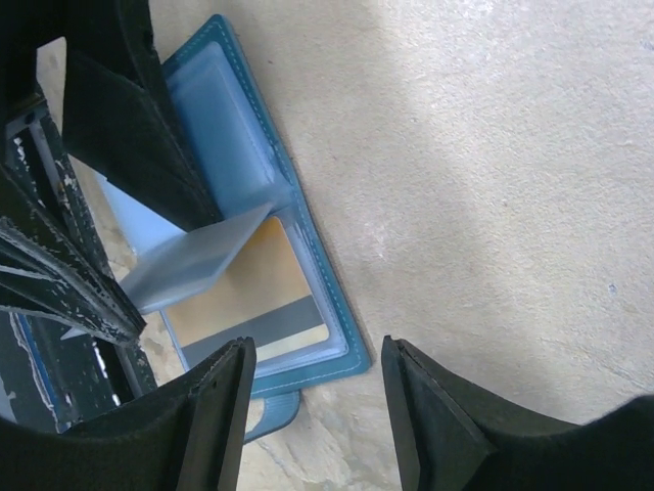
Query: How big is the depth gap between pixel (235, 122) and pixel (424, 31)?
1. 24 mm
2. 11 mm
Result: 1.
Query: what is distance of pixel (599, 229) to the camera
1. 17 mm
2. 140 mm
3. 35 mm
4. 69 mm
Result: 2.
Query: What depth does the camera see pixel (402, 450) at?
1. 111 mm
2. 59 mm
Result: 1.
